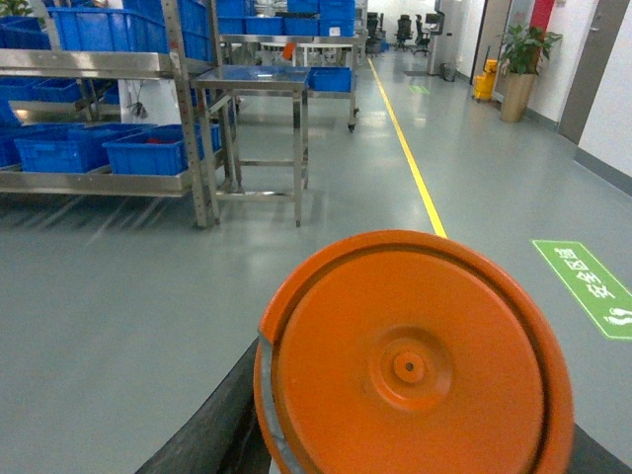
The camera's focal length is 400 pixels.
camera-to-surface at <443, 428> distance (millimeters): 65
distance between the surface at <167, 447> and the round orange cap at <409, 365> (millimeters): 41
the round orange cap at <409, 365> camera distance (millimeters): 67
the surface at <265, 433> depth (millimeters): 66
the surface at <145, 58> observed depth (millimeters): 1639
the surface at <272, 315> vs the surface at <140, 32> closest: surface at <272, 315>
